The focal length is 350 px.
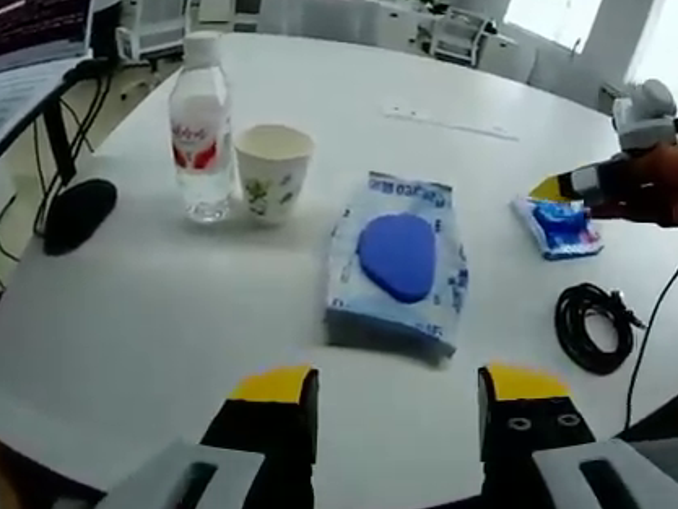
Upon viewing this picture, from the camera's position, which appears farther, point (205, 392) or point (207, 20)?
point (207, 20)

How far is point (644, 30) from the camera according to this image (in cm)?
152.0

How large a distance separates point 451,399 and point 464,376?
0.93 inches

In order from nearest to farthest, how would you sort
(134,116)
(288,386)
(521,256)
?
(288,386)
(521,256)
(134,116)

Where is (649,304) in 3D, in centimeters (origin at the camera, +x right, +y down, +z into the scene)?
(40.4, 8.2, 31.5)

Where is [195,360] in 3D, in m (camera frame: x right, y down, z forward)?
(-0.107, 0.078, 0.229)

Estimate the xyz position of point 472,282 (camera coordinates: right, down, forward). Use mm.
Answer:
(129, 29, 317)

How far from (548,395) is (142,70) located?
11.788ft

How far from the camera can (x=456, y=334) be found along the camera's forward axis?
0.26 meters

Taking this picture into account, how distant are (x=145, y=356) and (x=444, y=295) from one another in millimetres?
252

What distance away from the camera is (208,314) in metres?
0.26

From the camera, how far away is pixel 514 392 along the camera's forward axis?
0.09 m

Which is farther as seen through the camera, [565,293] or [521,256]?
[521,256]

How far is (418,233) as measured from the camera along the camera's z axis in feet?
1.11

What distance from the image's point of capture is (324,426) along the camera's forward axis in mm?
210

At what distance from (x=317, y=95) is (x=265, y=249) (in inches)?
16.08

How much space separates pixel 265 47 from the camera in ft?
2.70

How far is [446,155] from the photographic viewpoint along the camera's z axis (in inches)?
19.66

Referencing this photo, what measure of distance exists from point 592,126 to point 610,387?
1082 millimetres

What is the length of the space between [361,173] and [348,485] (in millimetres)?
348

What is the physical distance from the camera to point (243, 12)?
2042mm

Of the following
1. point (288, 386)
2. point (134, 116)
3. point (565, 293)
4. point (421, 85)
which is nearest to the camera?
point (288, 386)

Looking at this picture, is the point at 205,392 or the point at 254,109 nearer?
the point at 205,392
